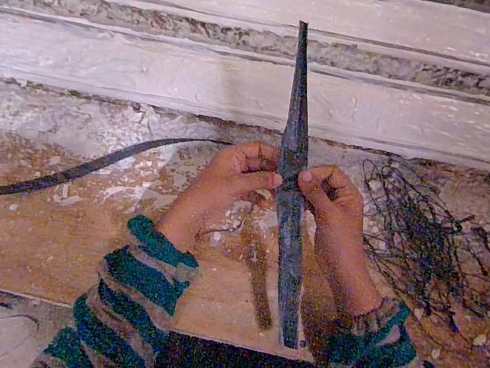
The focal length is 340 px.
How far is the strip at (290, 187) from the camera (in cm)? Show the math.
Edge pixels: (300, 20), (283, 345)
Actual size ≈ 34.7 cm
Size in pixels = √((300 - 283)² + (345 - 20)²) = 325 px
Distance from the camera = focal length × actual size / size in pixels = 340 × 34.7 / 325 = 36.3 cm
